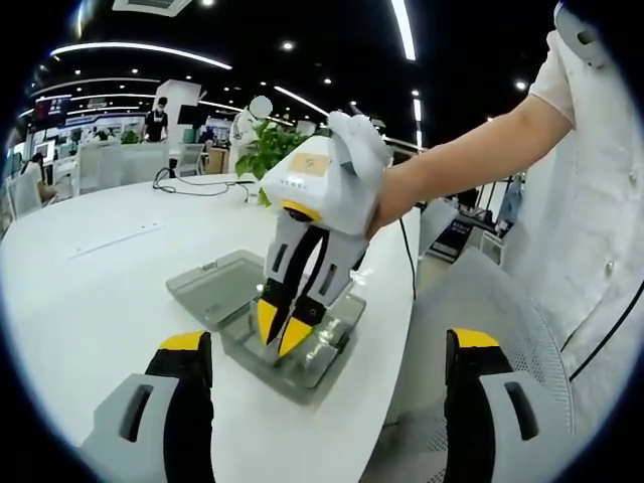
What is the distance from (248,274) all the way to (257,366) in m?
0.17

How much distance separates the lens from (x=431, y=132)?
448.5 centimetres

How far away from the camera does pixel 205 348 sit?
79 mm

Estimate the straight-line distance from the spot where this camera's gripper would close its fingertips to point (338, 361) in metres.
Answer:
0.14

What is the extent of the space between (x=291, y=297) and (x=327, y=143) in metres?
0.13

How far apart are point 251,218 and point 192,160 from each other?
2.70m

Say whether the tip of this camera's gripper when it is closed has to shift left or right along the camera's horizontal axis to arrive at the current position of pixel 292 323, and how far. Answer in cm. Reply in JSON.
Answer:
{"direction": "left", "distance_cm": 3.2}

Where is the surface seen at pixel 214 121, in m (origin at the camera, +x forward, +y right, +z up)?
(4.343, -2.931, 3.107)

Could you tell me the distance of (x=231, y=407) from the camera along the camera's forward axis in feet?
0.45

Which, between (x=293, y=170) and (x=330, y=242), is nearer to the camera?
(x=293, y=170)

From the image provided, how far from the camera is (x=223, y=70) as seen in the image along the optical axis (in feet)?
11.12

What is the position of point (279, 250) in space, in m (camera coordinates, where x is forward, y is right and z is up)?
(0.182, -0.042, -0.009)

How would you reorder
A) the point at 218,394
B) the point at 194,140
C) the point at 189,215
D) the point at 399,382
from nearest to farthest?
the point at 218,394, the point at 399,382, the point at 189,215, the point at 194,140

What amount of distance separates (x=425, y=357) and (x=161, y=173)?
105.8 cm

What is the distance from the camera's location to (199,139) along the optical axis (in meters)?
2.98

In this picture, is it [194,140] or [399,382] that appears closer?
[399,382]

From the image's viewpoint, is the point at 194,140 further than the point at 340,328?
Yes

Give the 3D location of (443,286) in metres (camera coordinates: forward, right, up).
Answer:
(0.331, 0.208, -0.083)

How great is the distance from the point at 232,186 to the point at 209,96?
552.9cm

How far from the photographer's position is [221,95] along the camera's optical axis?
14.154 ft

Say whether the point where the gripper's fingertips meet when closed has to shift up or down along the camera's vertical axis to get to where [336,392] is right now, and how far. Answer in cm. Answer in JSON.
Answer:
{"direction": "down", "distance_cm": 10.5}

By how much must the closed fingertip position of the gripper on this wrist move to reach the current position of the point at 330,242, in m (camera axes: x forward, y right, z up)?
(0.052, -0.001, 0.057)

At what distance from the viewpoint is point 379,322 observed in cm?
30.9

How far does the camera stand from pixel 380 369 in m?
0.22

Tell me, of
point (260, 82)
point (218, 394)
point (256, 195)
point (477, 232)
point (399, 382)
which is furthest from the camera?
point (260, 82)

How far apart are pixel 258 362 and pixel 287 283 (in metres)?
0.08

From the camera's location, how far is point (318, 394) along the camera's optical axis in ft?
0.58
